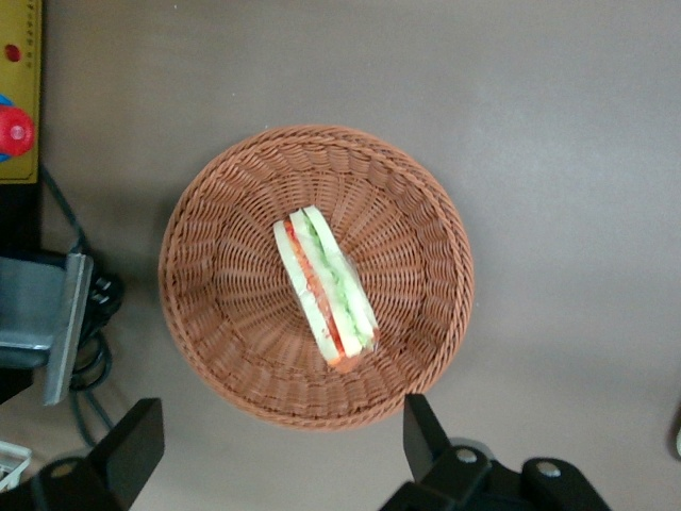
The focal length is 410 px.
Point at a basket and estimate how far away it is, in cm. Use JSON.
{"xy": [213, 309], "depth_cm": 42.9}
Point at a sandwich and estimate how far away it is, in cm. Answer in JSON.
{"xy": [322, 286], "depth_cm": 34.2}
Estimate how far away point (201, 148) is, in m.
0.414
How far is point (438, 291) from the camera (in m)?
0.401
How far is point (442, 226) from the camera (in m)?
0.364
